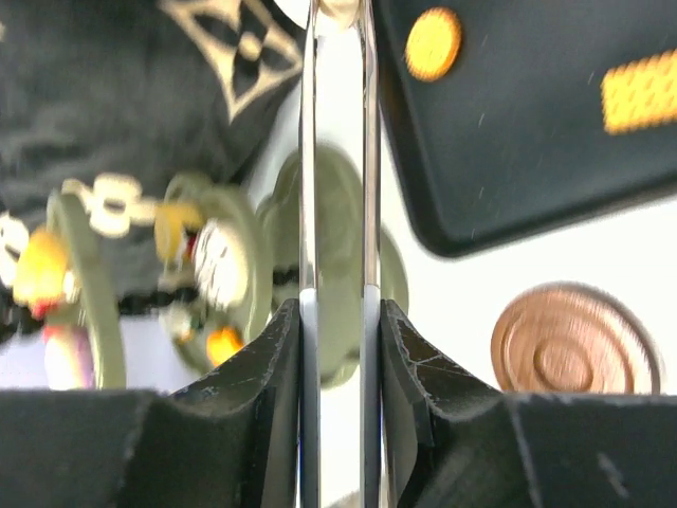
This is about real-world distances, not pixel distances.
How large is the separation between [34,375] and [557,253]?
0.825 m

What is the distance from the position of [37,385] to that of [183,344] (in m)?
0.431

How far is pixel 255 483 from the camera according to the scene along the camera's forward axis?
0.203 feet

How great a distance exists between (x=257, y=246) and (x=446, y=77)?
20.0cm

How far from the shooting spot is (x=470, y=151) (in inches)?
13.73

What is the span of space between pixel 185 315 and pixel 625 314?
0.373 m

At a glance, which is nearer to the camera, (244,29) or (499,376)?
(499,376)

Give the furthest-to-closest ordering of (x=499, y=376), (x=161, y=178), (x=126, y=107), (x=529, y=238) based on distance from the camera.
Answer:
(x=161, y=178), (x=126, y=107), (x=499, y=376), (x=529, y=238)

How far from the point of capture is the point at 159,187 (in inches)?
20.89

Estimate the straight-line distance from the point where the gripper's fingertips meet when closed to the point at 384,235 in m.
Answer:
0.288

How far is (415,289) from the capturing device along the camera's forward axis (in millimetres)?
414

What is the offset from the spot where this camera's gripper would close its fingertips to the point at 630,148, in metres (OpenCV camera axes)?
(0.169, -0.079, 0.111)

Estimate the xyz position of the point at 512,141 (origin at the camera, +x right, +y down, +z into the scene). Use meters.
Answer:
(0.123, -0.080, 0.320)

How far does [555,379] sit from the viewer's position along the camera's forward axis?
308 mm

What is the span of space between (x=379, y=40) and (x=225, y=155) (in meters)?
0.227

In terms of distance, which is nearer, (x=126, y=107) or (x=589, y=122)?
(x=589, y=122)

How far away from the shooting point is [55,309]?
0.363 m

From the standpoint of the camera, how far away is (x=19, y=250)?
23.95 inches

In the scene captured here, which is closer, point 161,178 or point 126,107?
point 126,107

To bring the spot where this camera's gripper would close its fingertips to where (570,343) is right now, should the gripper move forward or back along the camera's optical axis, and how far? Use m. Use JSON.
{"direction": "forward", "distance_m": 0.147}

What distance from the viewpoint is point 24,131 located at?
459mm

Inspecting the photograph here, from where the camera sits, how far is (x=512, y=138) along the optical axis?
0.320 m

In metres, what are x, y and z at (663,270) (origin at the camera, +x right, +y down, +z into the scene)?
(0.185, 0.009, 0.255)

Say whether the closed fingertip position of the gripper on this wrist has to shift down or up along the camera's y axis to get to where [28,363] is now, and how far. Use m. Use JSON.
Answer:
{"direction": "down", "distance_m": 0.164}

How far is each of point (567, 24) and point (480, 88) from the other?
0.069 m

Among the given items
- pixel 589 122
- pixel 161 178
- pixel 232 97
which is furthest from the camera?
pixel 161 178

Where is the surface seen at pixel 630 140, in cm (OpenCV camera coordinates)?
(17.0, -6.6, 26.1)
